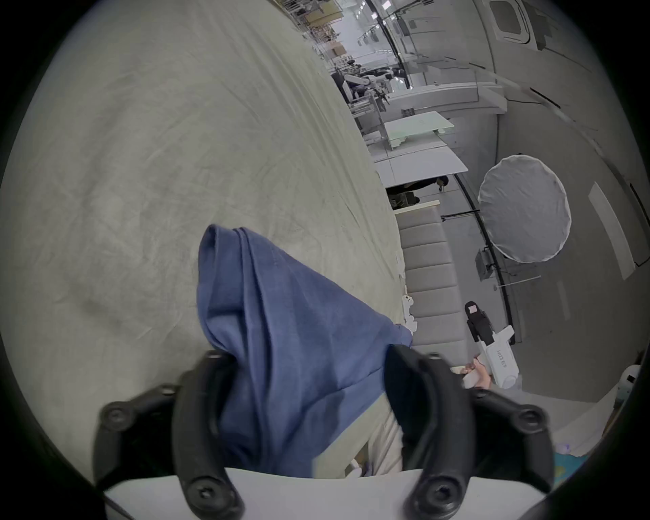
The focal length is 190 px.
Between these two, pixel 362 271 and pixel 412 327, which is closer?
pixel 362 271

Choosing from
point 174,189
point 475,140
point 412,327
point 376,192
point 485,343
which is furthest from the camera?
point 475,140

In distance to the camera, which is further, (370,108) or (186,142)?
(370,108)

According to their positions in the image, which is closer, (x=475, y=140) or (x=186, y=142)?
(x=186, y=142)

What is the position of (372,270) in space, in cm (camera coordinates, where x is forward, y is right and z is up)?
(40.1, 10.1, -2.0)

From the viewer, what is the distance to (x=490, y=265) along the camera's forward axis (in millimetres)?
4945

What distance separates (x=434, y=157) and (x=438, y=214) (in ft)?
7.558

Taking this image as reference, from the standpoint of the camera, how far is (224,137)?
3.83 inches

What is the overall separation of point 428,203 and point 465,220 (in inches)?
288.24

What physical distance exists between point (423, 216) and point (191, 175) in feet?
4.749

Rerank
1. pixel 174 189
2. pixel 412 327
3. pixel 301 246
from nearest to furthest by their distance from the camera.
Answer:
pixel 174 189, pixel 301 246, pixel 412 327

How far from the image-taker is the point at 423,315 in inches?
39.94

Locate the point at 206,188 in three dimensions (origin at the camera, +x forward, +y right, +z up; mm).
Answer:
(85, -63, 38)

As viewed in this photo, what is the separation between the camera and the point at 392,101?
3.873m

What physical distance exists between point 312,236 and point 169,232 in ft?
0.436

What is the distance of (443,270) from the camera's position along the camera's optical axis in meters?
1.054

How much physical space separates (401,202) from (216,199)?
486.8 cm

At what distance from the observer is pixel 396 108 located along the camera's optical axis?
13.171 feet

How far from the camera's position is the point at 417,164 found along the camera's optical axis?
2.759 meters

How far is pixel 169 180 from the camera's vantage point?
0.213ft

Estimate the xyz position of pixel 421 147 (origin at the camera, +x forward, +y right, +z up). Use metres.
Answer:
(2.973, 1.845, 2.157)

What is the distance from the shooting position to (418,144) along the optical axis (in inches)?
121.02

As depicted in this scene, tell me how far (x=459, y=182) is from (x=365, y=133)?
17.598ft
